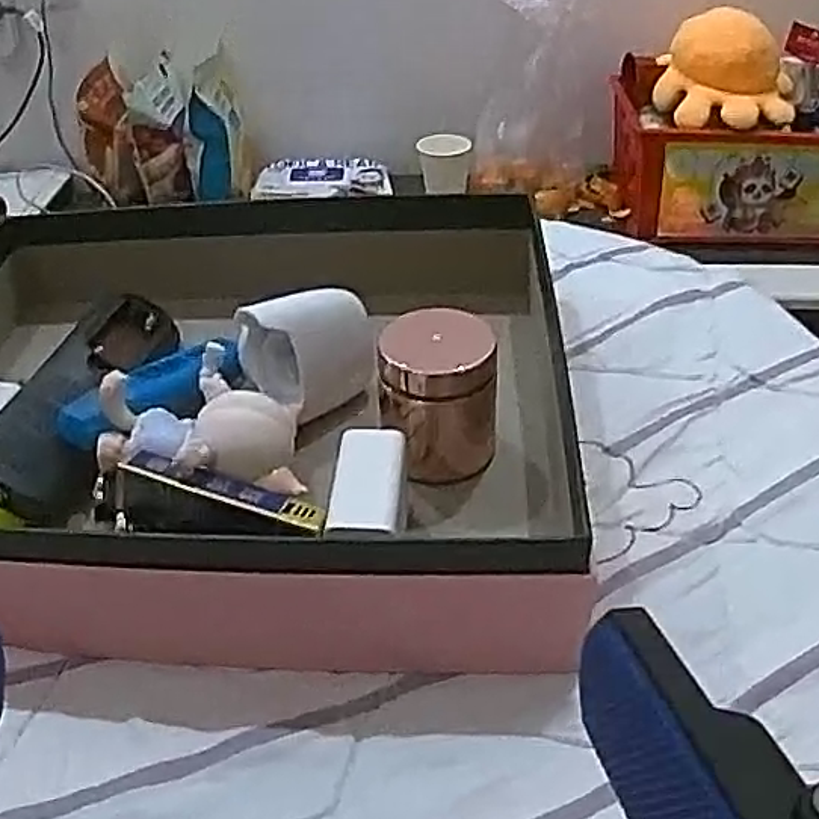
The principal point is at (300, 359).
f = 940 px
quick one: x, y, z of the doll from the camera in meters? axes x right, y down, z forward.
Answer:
(-0.022, 0.019, 0.345)
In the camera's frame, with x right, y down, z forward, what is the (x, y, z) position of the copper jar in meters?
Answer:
(0.055, 0.004, 0.337)
